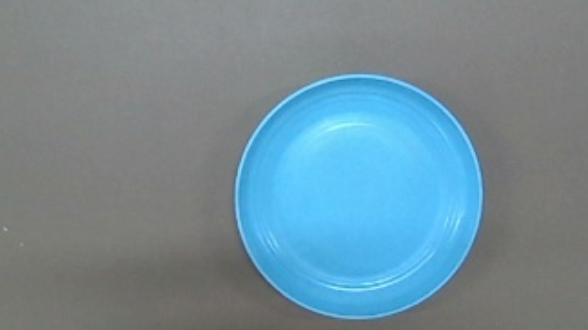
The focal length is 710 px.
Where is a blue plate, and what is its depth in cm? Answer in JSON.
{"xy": [358, 182], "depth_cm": 57.9}
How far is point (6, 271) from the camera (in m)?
0.582
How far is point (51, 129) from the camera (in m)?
0.573
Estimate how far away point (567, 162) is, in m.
0.587
